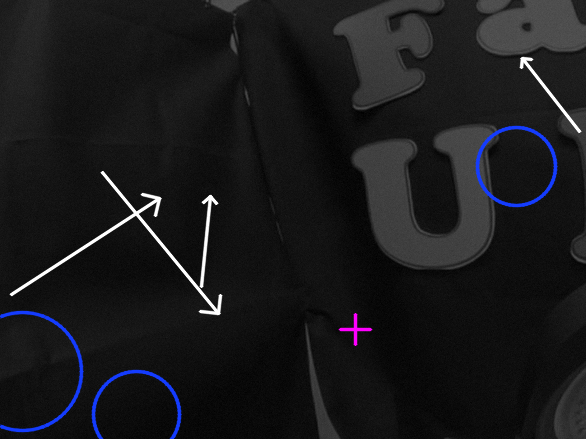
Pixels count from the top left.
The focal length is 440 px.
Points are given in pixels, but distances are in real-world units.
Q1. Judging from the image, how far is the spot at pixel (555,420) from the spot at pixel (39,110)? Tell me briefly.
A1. approx 0.848 m

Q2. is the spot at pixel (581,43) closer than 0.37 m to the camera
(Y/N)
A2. N

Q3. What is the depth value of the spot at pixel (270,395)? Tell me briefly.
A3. It's roughly 0.910 m from the lens.

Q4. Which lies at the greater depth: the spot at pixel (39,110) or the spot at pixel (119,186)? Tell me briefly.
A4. The spot at pixel (119,186) lies farther out.

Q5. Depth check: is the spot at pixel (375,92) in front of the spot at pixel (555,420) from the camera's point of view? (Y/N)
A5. N

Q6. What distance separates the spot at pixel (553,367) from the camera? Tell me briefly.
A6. 0.213 m from the camera.

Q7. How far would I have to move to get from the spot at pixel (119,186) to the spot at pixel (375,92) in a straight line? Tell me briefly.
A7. Approximately 0.576 m.

